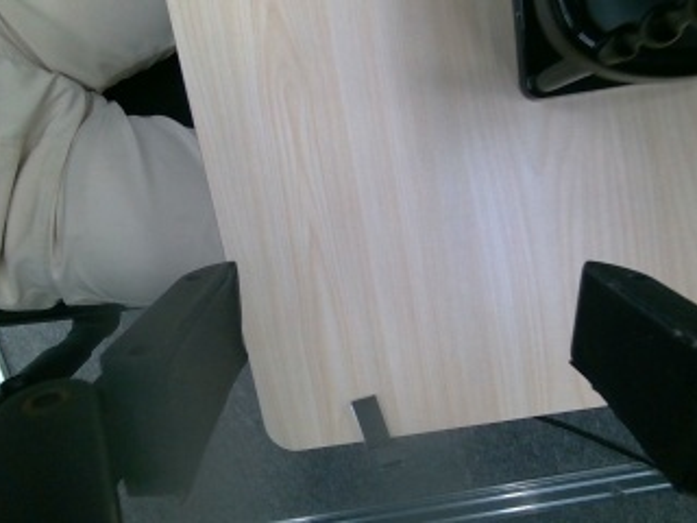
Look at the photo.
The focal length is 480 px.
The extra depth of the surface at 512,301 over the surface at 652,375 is 0.282 m.
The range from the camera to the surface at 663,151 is 0.327 m.
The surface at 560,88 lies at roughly 0.311 m from the camera.
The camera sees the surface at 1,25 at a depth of 0.420 m.
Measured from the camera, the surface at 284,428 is 0.392 m away.
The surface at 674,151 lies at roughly 0.326 m from the camera.
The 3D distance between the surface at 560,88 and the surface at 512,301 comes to 0.155 m.
